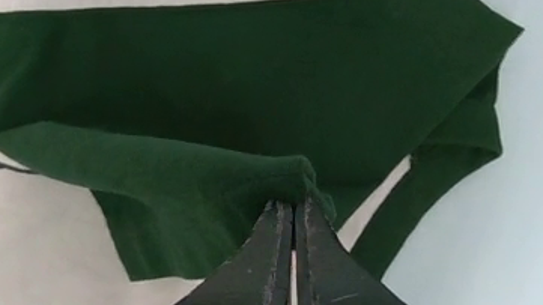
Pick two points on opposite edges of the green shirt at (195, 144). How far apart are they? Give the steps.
Physical span ≈ 24.7 cm
Edges: (18, 161), (495, 116)
Apparent span = sqrt((495 - 18)^2 + (161 - 116)^2) = 479 px
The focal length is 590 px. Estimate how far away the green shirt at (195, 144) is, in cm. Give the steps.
Depth = focal length * physical span / apparent span = 590 * 24.7 / 479 = 30.4 cm
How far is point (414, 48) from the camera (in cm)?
31.2
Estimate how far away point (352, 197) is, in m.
0.314
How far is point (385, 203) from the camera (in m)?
0.317
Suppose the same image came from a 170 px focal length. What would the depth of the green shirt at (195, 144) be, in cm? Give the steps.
Depth = focal length * physical span / apparent span = 170 * 24.7 / 479 = 8.8 cm
